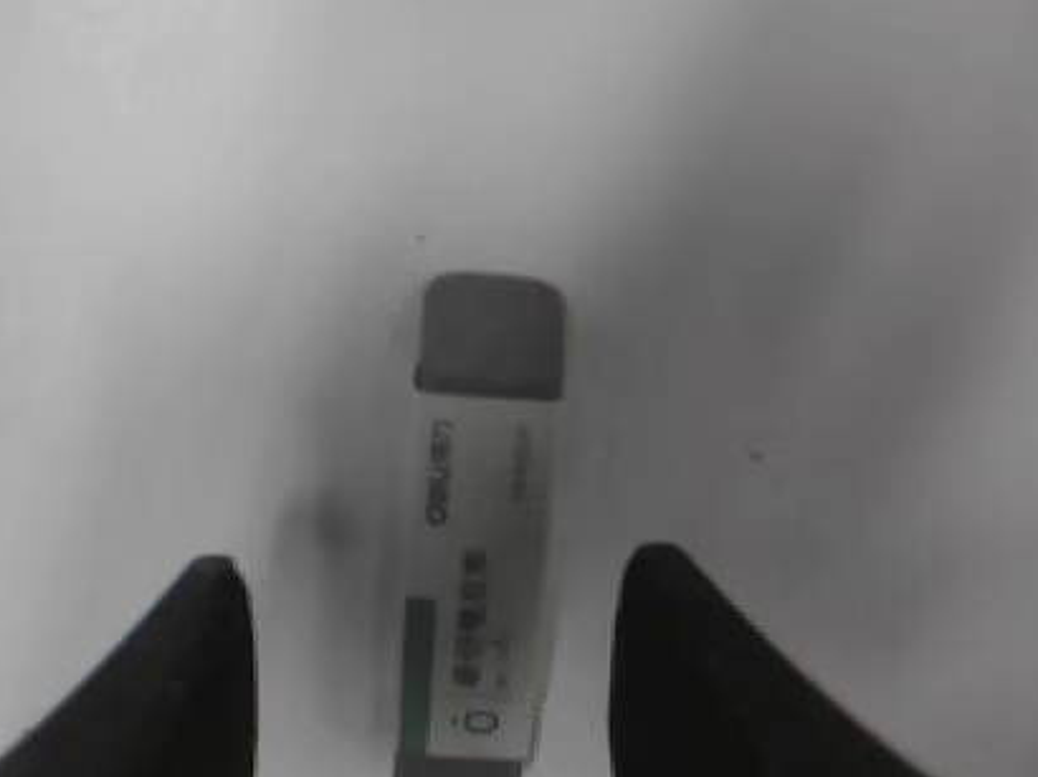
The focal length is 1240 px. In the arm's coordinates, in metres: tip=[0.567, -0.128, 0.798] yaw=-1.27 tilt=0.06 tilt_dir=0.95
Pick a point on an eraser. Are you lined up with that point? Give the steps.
Eraser: pixel (477, 553)
Where the gripper would land: (441, 584)
Gap right in the image ≈ 0.004 m
Gap up in the image ≈ 0.003 m
Image right, in the arm's axes = (cos(yaw), sin(yaw)) = (cos(-1.27), sin(-1.27)) = (0.296, -0.955)
Image up, in the arm's axes = (-sin(yaw), cos(yaw)) = (0.955, 0.296)
Move = gap right * image right + gap up * image up = 0.004 * (0.296, -0.955) + 0.003 * (0.955, 0.296) = (0.004, -0.003) m
Target = tip + move = (0.567, -0.128) + (0.004, -0.003) = (0.571, -0.131) m
Length of the move = sqrt(0.004^2 + (-0.003)^2) = 0.005 m
Lined up (within 0.02 m)? 0.005 < 0.02, so yes
